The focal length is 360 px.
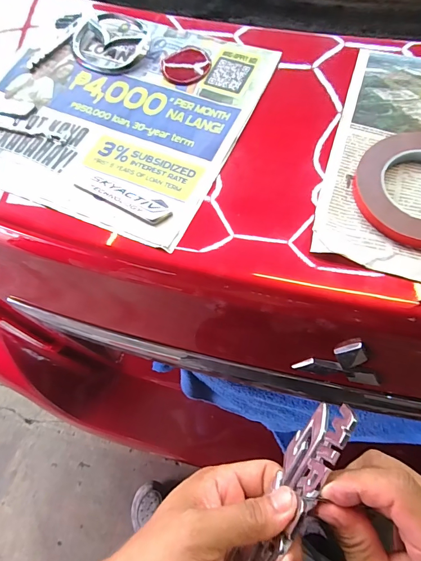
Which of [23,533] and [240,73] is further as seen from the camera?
[23,533]

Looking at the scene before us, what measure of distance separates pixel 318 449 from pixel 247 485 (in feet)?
0.185

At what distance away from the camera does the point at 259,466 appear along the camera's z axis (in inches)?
10.07

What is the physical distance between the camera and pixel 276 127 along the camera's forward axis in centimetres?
38.4

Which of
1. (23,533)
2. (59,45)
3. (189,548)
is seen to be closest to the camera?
(189,548)

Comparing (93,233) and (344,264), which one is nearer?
(344,264)

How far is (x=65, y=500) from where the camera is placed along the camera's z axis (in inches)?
48.14

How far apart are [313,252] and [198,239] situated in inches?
4.08

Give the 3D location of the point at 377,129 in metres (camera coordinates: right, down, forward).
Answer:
(0.174, -0.157, 0.374)

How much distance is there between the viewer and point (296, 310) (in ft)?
1.018

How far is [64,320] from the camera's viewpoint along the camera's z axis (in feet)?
1.900

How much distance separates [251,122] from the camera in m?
0.389

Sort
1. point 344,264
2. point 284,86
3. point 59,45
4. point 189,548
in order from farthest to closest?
point 59,45 > point 284,86 > point 344,264 > point 189,548

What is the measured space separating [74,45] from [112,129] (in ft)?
0.504

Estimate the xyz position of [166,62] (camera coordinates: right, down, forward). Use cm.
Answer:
(-5.4, -26.6, 43.9)

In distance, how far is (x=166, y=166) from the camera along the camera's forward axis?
0.373 metres

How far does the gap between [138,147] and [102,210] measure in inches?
3.50

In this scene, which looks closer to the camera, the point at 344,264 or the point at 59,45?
the point at 344,264

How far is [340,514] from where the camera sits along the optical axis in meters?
0.208

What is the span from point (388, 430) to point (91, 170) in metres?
0.553

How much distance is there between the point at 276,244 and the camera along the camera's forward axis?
1.061ft

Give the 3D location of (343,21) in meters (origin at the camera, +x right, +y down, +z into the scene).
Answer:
(0.160, -0.311, 0.433)

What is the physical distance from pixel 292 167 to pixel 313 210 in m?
0.056
